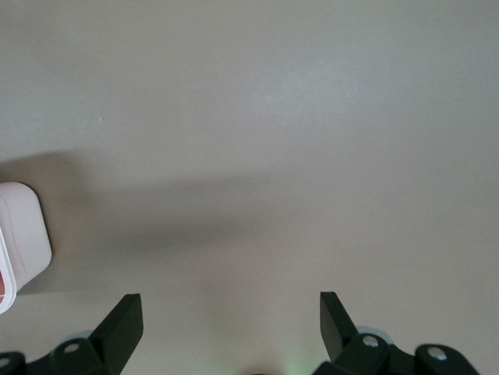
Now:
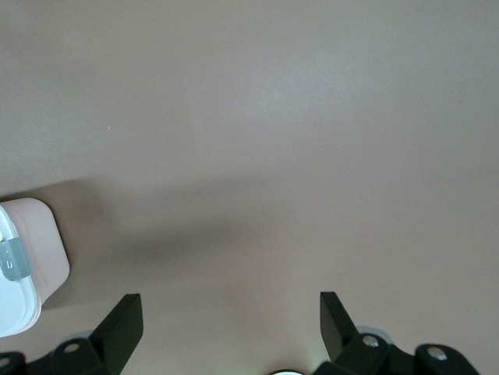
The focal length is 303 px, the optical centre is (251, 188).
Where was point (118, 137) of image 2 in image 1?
[108, 128]
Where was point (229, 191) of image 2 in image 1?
[216, 191]
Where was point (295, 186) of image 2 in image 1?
[283, 191]
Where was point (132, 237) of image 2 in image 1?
[117, 229]
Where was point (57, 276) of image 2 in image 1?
[37, 263]
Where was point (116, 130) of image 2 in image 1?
[107, 122]
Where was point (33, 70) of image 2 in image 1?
[28, 55]
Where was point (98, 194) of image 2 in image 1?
[85, 183]
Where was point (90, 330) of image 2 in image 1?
on the gripper
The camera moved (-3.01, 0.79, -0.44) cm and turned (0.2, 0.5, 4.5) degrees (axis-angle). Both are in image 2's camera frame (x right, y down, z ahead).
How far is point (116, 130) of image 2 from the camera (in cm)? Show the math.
Match in image 1: (107, 122)
Lens distortion: small
Corrected for the turn = (107, 122) rotated by (-0.2, -0.5, -4.5) degrees = (99, 134)
Shift in x = 99 - 116 = -17 px
Pixels from centre = 99 - 251 = -152 px
Depth = (focal length × move right - pixels from centre × move ahead) / shift = (303 × (-3.01) - (-152) × (-0.44)) / (-17) = (-912.03 - 66.88) / (-17) = -978.91 / (-17) = 57.6 cm
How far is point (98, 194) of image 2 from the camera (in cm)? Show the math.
Match in image 1: (85, 183)
Lens distortion: small
Corrected for the turn = (85, 183) rotated by (-0.2, -0.5, -4.5) degrees = (82, 197)
Shift in x = 82 - 98 = -16 px
Pixels from centre = 82 - 251 = -169 px
Depth = (focal length × move right - pixels from centre × move ahead) / shift = (303 × (-3.01) - (-169) × (-0.44)) / (-16) = (-912.03 - 74.36) / (-16) = -986.39 / (-16) = 61.6 cm
